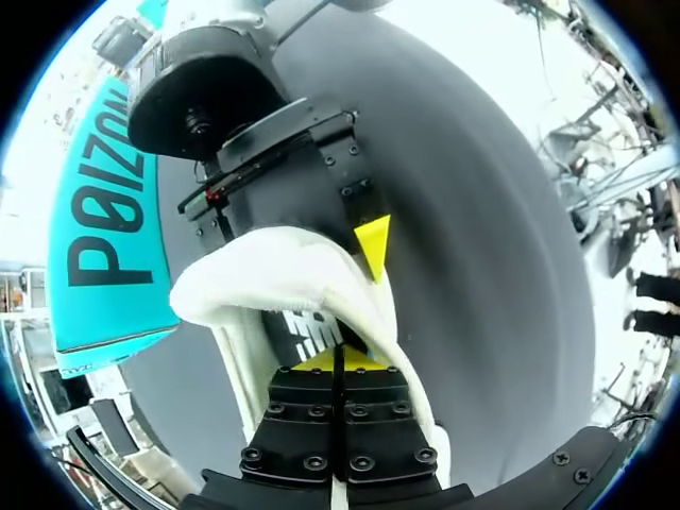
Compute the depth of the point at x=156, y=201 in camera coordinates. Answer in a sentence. From where the picture was taken, the point at x=156, y=201 is about 20.8 centimetres away.
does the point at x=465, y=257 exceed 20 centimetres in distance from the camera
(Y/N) N
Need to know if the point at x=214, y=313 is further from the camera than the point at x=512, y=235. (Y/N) N
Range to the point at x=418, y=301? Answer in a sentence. The distance between the lens and the point at x=418, y=301 is 15.2 centimetres.
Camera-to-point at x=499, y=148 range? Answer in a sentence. From the lens, the point at x=499, y=148 is about 14.2 centimetres away.
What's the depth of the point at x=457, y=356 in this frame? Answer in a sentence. The distance from the camera to the point at x=457, y=356 is 14.3 centimetres.
